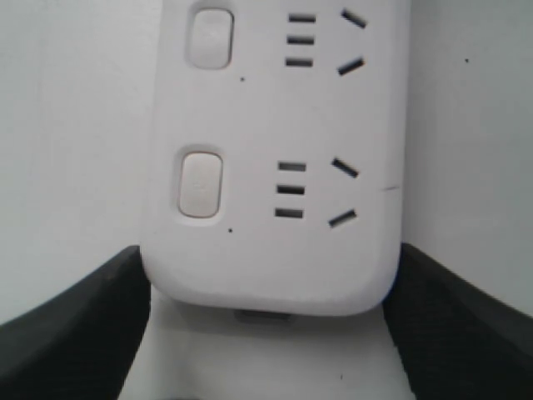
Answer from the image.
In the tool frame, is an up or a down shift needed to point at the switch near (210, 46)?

up

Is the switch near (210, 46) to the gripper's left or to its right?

left

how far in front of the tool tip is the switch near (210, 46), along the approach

0.9 in

